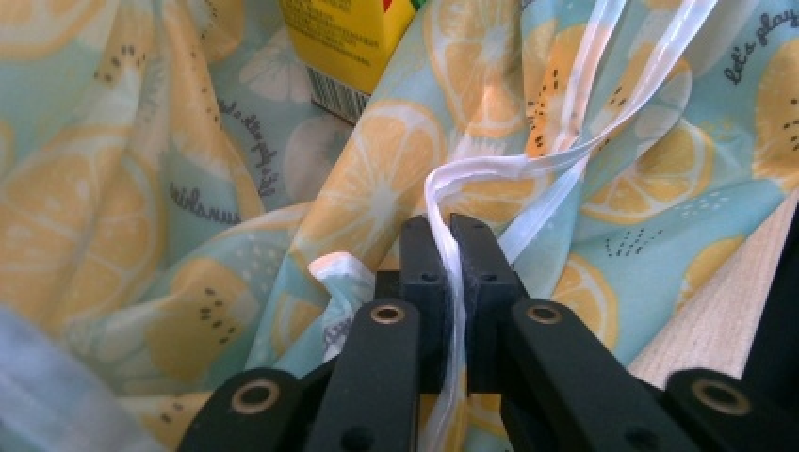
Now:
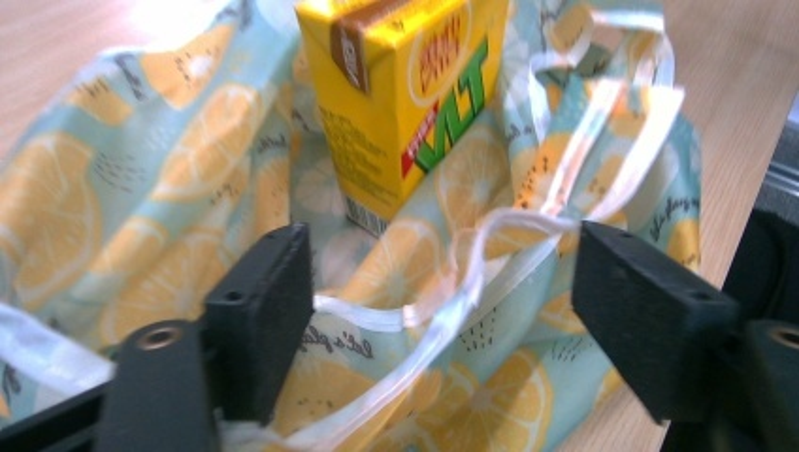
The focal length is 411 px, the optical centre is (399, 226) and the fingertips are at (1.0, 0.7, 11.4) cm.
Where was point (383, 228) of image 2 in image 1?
[361, 111]
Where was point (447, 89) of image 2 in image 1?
out of view
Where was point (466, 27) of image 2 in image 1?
out of view
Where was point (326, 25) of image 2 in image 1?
out of view
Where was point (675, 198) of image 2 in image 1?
[775, 14]
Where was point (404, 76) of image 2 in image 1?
out of view
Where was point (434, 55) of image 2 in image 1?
out of view
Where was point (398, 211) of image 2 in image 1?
[378, 86]
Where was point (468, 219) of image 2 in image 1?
[476, 95]
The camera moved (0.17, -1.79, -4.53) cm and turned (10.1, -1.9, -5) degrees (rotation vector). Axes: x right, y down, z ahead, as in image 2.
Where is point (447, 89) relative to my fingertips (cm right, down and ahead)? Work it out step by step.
In image 1: out of view, so can't triangulate
Depth by eye ≈ 15.0 cm
Right of the camera = (x - centre x) · depth / focal length = (447 - 399) · 15.0 / 411 = 1.8 cm
Down from the camera = (y - centre y) · depth / focal length = (89 - 226) · 15.0 / 411 = -5.0 cm
Offset = (right, down, depth) - fingertips = (1.8, -5.0, 15.0) - (1.0, 0.7, 11.4) = (0.8, -5.7, 3.6) cm
Between the fingers? no
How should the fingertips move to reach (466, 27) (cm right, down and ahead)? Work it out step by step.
In image 1: out of view, so can't triangulate
Depth by eye ≈ 13.7 cm
Right of the camera = (x - centre x) · depth / focal length = (466 - 399) · 13.7 / 411 = 2.2 cm
Down from the camera = (y - centre y) · depth / focal length = (27 - 226) · 13.7 / 411 = -6.6 cm
Offset = (right, down, depth) - fingertips = (2.2, -6.6, 13.7) - (1.0, 0.7, 11.4) = (1.2, -7.3, 2.3) cm
Between the fingers? no
